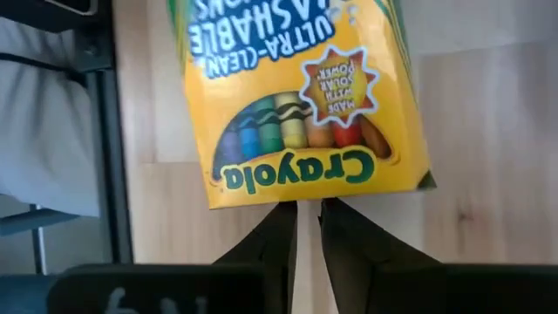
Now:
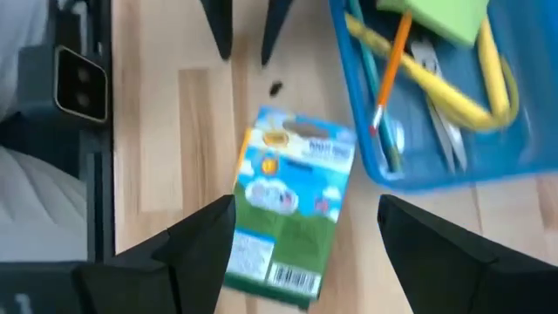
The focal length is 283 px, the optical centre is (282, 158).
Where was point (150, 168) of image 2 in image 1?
[168, 99]
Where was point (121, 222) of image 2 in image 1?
[135, 180]
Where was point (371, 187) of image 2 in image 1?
out of view
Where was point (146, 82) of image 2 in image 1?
out of view
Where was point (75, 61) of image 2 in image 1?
out of view
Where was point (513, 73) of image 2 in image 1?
out of view
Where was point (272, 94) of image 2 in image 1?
out of view
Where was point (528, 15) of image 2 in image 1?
out of view
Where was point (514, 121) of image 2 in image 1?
out of view
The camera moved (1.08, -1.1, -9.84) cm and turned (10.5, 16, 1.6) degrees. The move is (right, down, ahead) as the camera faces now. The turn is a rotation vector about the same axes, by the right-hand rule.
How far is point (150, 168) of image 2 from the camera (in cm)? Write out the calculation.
Match in image 1: (168, 99)
Lens distortion: small
With the camera's turn undone = (168, 99) rotated by (-10.5, -16, -1.6) degrees = (64, 151)
Disparity in x = 64 − 150 = -86 px
Pixels from centre = 64 − 282 = -218 px
Depth = (focal length × move right − pixels from centre × move ahead) / disparity = (283 × 1.08 − (-218) × (-9.84)) / (-86) = (305.64 − 2145.12) / (-86) = -1839.48 / (-86) = 21.4 cm
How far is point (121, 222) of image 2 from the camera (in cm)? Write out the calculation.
Match in image 1: (135, 180)
Lens distortion: small
With the camera's turn undone = (135, 180) rotated by (-10.5, -16, -1.6) degrees = (6, 252)
Disparity in x = 6 − 121 = -115 px
Pixels from centre = 6 − 282 = -276 px
Depth = (focal length × move right − pixels from centre × move ahead) / disparity = (283 × 1.08 − (-276) × (-9.84)) / (-115) = (305.64 − 2715.84) / (-115) = -2410.2 / (-115) = 21.0 cm
